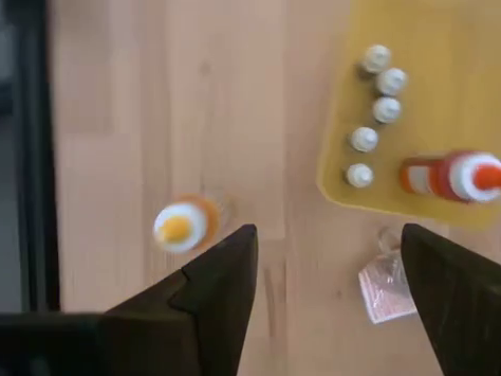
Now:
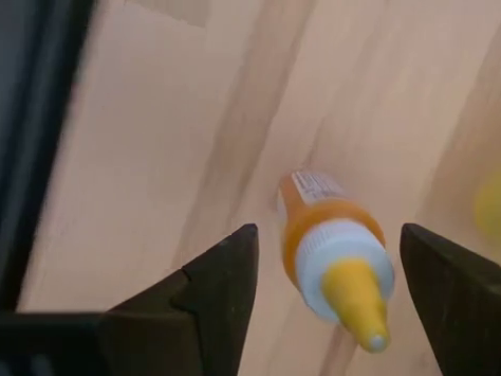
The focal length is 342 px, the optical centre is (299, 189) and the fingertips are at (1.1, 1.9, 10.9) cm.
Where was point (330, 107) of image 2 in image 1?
[201, 149]
